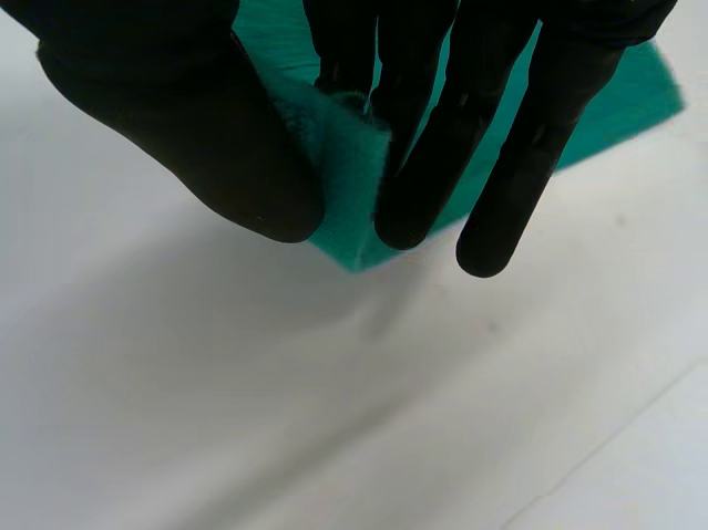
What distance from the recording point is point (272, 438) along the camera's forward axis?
0.187 metres

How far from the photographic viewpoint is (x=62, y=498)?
0.533 ft

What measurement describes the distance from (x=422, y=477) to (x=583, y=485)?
95mm

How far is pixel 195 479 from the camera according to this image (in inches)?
6.94

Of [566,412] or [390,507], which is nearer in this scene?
[390,507]

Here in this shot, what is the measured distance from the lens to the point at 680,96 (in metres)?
0.326

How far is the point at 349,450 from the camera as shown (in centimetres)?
19.6

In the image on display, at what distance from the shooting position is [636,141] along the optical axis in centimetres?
29.9

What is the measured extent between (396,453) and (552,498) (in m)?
0.090

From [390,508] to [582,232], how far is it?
0.627ft

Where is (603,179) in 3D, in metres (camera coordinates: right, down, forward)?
(0.161, -0.055, 0.281)

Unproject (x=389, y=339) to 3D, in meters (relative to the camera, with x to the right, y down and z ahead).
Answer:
(0.017, 0.035, 0.209)

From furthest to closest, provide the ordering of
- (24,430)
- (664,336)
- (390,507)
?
(664,336) > (390,507) > (24,430)

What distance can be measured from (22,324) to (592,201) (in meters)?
0.304

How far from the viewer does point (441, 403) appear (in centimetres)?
21.3

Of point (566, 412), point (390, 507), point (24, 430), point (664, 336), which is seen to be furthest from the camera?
point (664, 336)

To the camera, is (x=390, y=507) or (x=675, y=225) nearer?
(x=390, y=507)

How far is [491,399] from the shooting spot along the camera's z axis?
222 millimetres

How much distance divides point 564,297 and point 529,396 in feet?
0.204

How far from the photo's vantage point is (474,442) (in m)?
0.214

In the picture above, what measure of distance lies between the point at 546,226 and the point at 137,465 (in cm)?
23.9

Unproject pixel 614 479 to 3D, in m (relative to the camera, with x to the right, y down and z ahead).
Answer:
(0.142, 0.118, 0.238)

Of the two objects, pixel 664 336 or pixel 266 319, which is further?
pixel 664 336
